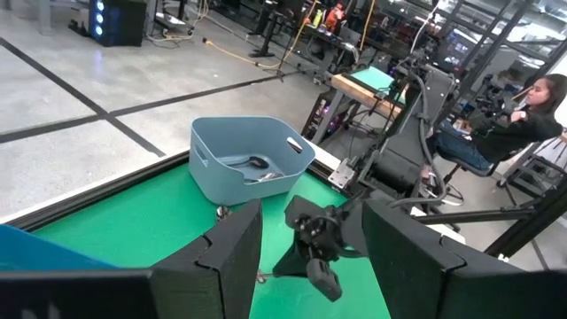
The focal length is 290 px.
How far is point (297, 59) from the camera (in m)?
4.92
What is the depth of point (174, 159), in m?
0.64
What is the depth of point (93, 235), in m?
0.44
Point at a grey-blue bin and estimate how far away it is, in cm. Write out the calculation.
Position in the image: (229, 138)
Edges: (189, 161), (313, 159)
Size in the image = √((313 − 189)² + (161 − 159)²) = 124 px
Actual size ≈ 28.5 cm
Distance = focal length × actual size ÷ size in the image = 290 × 28.5 ÷ 124 = 66.7 cm
